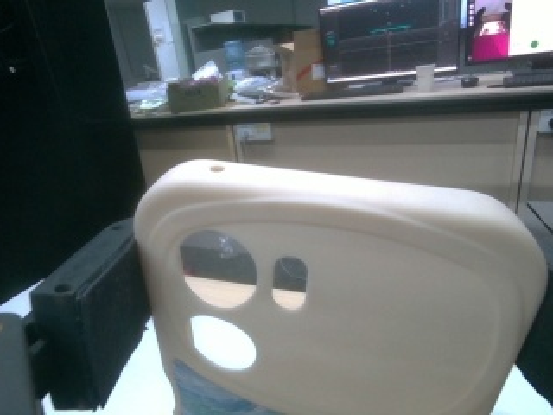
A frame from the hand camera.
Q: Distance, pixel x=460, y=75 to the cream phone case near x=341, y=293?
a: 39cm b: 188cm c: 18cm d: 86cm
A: b
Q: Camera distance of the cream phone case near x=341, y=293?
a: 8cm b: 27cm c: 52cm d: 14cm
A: a
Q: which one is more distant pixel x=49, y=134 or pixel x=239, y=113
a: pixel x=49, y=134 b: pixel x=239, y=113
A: b
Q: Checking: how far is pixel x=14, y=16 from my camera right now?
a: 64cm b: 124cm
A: b
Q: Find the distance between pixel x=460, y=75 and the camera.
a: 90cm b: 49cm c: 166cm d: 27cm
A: c
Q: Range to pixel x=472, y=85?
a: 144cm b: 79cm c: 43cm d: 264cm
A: a
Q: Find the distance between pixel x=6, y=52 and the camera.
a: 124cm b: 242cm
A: a
